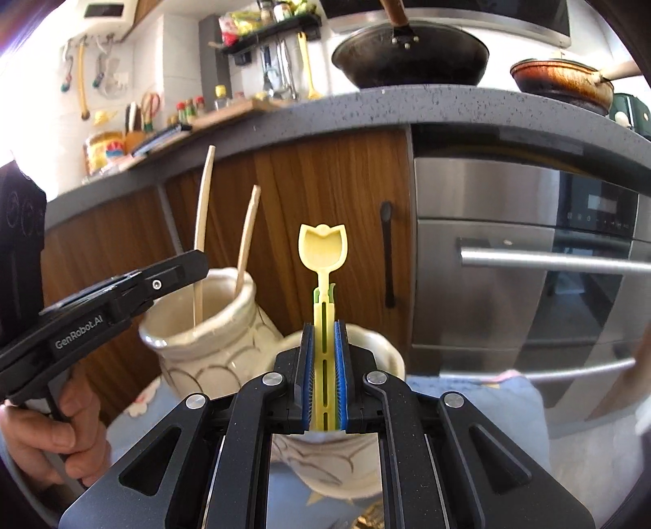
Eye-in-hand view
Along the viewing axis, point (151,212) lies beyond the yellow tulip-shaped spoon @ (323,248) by 0.28 m.
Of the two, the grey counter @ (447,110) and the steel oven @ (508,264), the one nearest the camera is the grey counter.
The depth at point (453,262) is 0.30 m.
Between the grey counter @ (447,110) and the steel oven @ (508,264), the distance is 0.18 m.
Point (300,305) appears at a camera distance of 0.43 m.
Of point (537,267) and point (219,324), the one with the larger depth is point (537,267).
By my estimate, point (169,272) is 0.12 m from the camera.
